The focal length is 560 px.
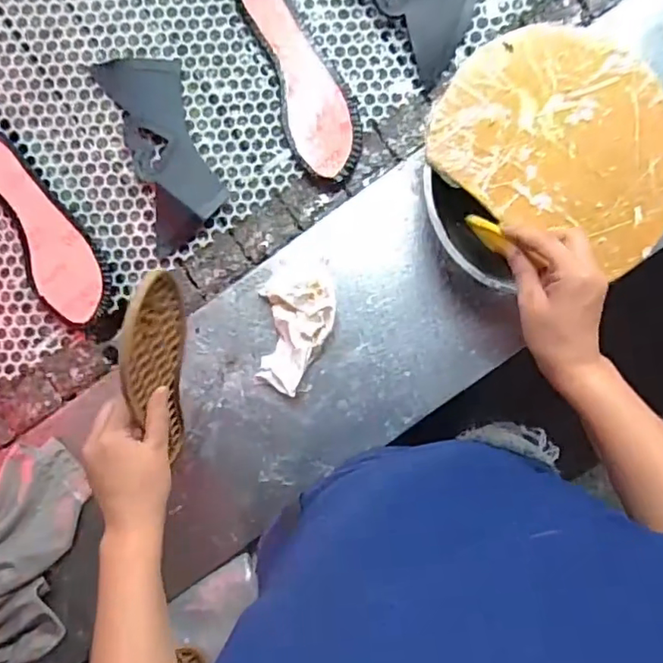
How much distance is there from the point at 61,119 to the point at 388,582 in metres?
0.59

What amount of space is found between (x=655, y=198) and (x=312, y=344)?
13.86 inches

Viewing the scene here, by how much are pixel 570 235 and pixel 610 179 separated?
0.381ft

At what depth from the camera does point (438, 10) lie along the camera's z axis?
0.64 m

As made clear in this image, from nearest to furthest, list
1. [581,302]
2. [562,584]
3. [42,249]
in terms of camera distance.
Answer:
[562,584] < [581,302] < [42,249]

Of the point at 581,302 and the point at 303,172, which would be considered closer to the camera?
the point at 581,302

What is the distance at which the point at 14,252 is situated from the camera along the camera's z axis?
61.7cm

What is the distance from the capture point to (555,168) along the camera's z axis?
54.7 centimetres

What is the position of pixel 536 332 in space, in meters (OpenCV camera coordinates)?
(0.168, 0.002, 0.469)

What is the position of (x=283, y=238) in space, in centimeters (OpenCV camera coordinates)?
(-5.5, -10.3, 63.6)

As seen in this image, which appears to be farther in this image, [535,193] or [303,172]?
[303,172]

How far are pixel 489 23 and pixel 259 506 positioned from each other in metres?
0.58

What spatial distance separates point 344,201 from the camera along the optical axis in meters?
0.64

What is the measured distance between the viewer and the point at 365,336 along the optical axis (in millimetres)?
603

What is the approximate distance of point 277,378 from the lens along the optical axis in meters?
0.58

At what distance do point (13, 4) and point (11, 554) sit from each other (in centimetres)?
58.9

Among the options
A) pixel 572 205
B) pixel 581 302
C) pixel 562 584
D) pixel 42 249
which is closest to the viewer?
pixel 562 584

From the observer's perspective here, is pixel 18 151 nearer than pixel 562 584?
No

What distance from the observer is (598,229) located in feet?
1.80

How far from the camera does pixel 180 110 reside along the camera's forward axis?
625 mm

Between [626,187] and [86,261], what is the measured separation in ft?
1.81

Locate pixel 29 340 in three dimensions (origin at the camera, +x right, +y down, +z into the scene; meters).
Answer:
(-0.334, 0.011, 0.612)

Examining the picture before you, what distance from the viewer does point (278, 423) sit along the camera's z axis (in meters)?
0.60
